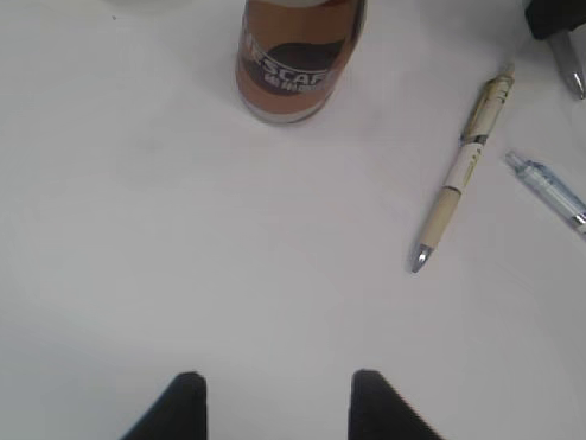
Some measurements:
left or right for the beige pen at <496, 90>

Right.

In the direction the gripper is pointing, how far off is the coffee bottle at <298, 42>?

0.177 m.

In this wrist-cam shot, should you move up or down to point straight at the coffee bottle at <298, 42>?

Up.

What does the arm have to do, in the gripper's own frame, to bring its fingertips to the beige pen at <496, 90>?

Right: 0.135 m / up: 0.040 m / forward: 0.271 m.

